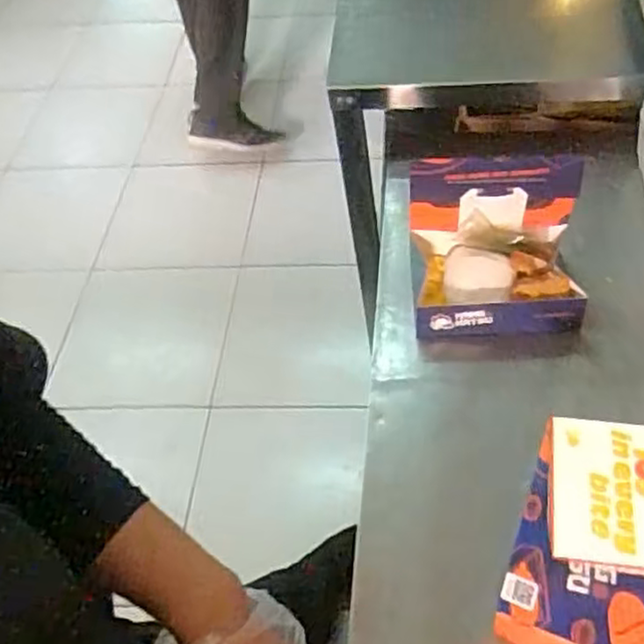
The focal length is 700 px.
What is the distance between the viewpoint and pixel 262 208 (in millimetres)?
1906

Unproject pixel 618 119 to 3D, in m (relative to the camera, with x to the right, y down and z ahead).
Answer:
(0.375, -0.255, 0.829)

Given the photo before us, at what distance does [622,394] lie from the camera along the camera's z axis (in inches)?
27.16

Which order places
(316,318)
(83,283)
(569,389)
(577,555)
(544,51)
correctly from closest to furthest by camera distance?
(577,555), (569,389), (544,51), (316,318), (83,283)

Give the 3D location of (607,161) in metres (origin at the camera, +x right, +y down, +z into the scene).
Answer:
(0.371, -0.209, 0.862)

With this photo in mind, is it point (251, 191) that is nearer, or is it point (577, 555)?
point (577, 555)

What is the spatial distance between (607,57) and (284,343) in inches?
40.78

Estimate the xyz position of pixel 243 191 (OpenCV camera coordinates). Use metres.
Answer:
(-0.217, -0.370, 1.947)

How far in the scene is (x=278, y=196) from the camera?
1897mm

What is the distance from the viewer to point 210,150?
6.394 ft

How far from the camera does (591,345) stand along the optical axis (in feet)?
2.365

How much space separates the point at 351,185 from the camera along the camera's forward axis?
0.995 metres

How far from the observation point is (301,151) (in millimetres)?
1897

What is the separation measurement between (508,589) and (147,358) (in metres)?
1.578

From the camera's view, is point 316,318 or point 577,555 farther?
point 316,318

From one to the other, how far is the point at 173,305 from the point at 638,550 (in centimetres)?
159.3

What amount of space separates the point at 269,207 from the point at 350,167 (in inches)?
37.29

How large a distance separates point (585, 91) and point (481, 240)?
297 millimetres

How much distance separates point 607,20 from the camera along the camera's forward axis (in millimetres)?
1178

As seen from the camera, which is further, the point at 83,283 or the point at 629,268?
the point at 83,283

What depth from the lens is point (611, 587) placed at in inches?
21.48

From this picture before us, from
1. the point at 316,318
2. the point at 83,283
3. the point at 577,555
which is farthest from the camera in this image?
the point at 83,283

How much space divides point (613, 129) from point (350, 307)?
3.158 ft
